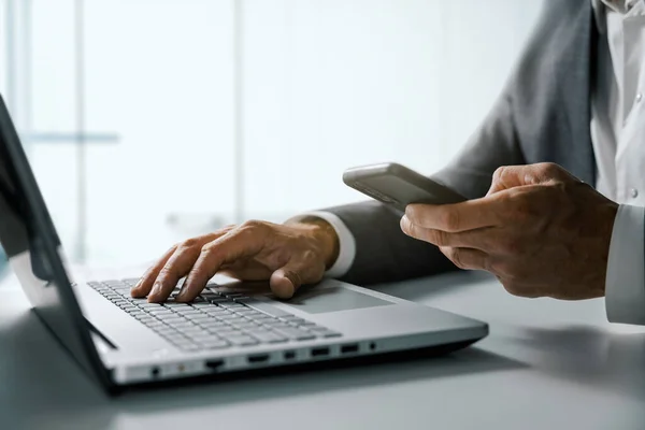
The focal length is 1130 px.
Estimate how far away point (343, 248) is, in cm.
110.6
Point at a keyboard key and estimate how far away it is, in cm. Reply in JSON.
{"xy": [264, 307], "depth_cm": 87.2}
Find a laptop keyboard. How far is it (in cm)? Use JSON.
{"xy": [213, 318], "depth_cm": 82.4}
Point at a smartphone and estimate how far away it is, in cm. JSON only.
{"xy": [399, 185], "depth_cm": 84.0}
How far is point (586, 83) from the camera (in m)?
1.266
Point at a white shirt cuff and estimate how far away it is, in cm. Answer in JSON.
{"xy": [343, 242], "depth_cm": 111.0}
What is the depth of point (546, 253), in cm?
88.3
